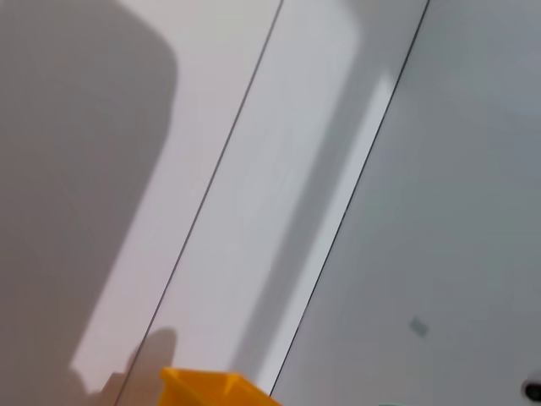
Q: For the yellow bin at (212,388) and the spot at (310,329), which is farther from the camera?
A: The spot at (310,329).
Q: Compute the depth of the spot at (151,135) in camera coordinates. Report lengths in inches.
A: 21.3 inches.
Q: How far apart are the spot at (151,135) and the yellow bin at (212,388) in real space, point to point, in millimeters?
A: 313 millimeters.
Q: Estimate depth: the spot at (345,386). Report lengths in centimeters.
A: 90.3 centimeters.
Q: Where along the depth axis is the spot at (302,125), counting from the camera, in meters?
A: 0.759 meters.
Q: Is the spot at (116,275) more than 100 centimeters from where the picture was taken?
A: No.
